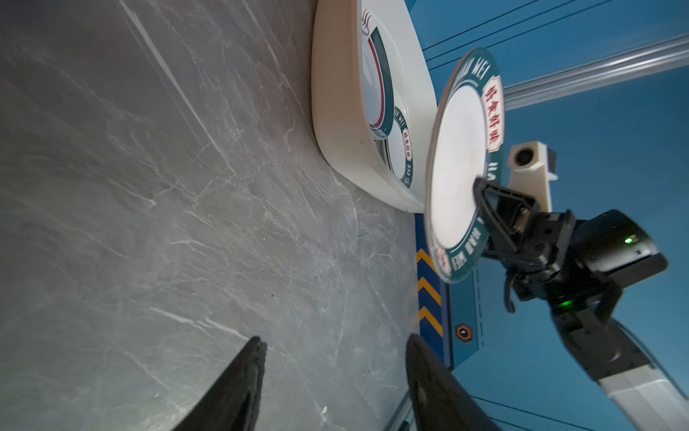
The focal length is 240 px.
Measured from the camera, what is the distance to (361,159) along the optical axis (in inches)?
11.53

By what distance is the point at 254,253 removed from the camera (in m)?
0.235

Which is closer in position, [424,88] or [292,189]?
[292,189]

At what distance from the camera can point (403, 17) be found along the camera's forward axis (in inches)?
17.54

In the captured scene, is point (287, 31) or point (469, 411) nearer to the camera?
point (469, 411)

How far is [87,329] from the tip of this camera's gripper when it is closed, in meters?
0.147

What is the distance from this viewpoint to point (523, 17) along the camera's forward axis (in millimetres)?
460

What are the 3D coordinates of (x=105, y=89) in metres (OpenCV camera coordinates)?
(-0.144, -0.071, 0.150)

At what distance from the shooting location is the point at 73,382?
13.0 centimetres

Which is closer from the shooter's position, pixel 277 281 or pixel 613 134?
pixel 277 281

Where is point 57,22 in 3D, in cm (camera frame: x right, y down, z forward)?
(-15.6, -9.9, 13.5)

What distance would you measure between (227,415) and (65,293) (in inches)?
5.42

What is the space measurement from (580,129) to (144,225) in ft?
2.885

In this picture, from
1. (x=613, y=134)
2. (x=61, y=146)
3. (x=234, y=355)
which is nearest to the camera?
(x=61, y=146)

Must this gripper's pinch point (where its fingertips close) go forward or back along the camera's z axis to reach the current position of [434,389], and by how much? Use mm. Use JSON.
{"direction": "back", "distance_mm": 18}

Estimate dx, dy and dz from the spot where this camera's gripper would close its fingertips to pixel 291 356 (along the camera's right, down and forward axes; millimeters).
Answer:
(-49, 98, 172)

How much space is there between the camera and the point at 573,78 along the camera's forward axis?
23.26 inches

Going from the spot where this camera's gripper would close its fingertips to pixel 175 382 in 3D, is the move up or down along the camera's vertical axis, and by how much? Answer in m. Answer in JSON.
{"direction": "down", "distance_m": 0.062}

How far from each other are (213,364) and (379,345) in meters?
0.341

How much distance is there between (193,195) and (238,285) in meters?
0.083

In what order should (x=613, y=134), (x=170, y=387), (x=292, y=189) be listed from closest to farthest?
(x=170, y=387)
(x=292, y=189)
(x=613, y=134)

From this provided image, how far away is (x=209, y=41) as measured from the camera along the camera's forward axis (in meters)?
0.210

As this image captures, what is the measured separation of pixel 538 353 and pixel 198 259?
791 mm

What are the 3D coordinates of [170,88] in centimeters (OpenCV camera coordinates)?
(-12.5, -8.7, 18.1)

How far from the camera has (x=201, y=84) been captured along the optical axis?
20.2 cm

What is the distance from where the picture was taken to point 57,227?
130 mm

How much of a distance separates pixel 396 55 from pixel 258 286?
1.705 ft
